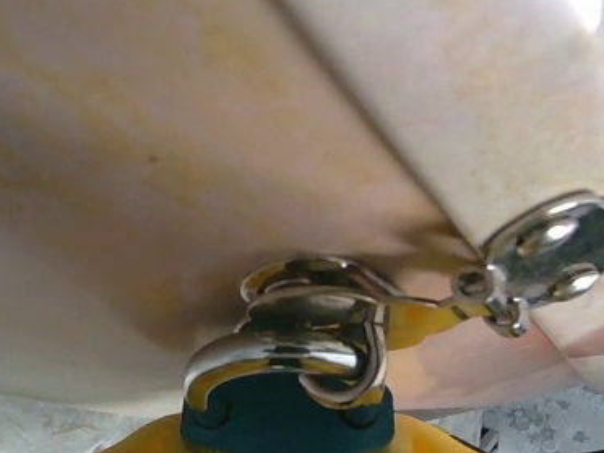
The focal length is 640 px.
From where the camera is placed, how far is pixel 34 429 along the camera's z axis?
192 mm

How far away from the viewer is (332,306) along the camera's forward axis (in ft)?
0.22

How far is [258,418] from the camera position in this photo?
0.245 ft

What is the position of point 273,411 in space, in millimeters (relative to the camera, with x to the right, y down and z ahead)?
(-3, 22, 75)

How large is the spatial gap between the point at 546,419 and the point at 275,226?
0.68 m

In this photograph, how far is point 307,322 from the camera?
0.220 feet

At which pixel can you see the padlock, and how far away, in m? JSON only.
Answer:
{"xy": [286, 419], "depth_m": 0.075}

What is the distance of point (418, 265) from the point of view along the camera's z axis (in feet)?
0.23

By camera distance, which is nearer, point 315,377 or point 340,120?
point 340,120

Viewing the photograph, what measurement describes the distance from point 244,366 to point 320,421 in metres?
0.01

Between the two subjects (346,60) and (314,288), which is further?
(314,288)

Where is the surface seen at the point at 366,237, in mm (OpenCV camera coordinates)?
(6, 1, 64)

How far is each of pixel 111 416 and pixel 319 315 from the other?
175 mm

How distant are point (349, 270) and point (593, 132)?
2.7 cm

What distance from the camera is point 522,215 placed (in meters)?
0.06

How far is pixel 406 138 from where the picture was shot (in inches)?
1.98

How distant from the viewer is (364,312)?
2.66 inches
